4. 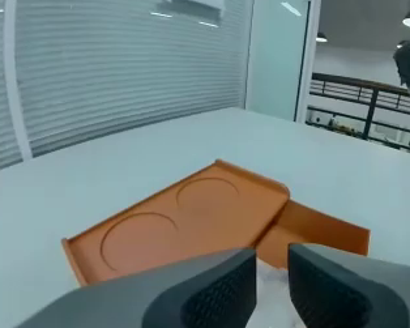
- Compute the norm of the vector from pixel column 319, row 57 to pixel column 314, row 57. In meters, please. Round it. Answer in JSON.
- {"estimate_m": 4.0}
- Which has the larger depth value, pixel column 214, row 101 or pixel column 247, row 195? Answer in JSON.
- {"estimate": "pixel column 214, row 101"}
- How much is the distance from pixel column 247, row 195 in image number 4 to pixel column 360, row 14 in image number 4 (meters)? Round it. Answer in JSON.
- {"estimate_m": 5.5}
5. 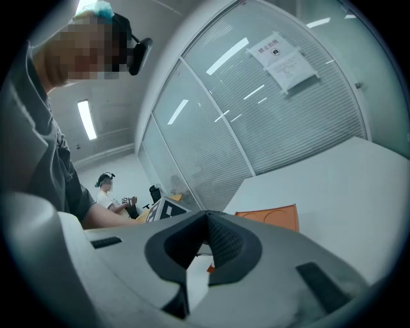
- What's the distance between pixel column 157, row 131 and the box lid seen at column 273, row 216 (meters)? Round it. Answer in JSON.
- {"estimate_m": 1.9}
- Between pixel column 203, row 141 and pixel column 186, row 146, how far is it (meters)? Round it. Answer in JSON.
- {"estimate_m": 0.3}
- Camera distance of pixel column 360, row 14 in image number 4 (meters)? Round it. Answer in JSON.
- {"estimate_m": 2.8}
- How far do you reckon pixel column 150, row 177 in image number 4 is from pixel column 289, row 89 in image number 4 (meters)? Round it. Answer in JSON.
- {"estimate_m": 1.7}
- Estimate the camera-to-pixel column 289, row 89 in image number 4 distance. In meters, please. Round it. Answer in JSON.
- {"estimate_m": 1.7}
